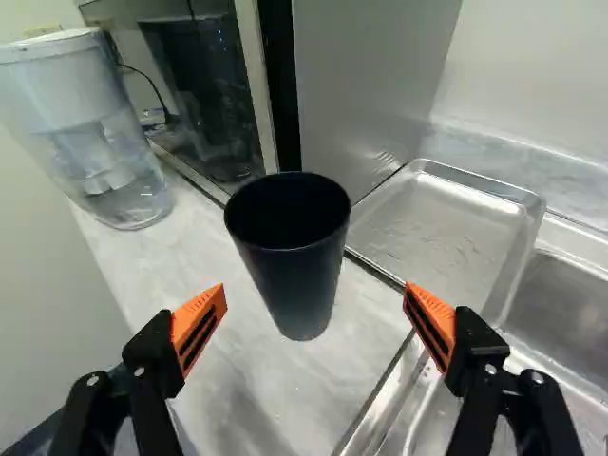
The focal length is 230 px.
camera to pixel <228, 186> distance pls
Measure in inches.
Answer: 13.1
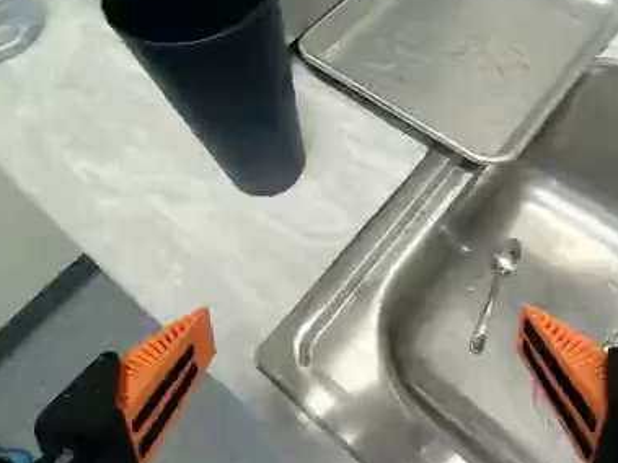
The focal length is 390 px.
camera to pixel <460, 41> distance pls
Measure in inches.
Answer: 15.4
